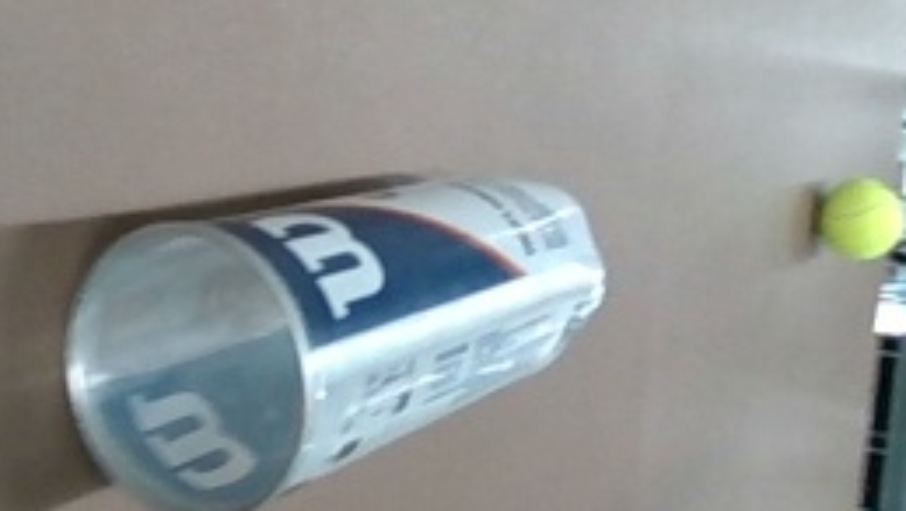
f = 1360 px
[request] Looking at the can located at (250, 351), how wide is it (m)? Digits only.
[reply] 0.072
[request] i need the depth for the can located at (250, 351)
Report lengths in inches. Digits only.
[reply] 13.5
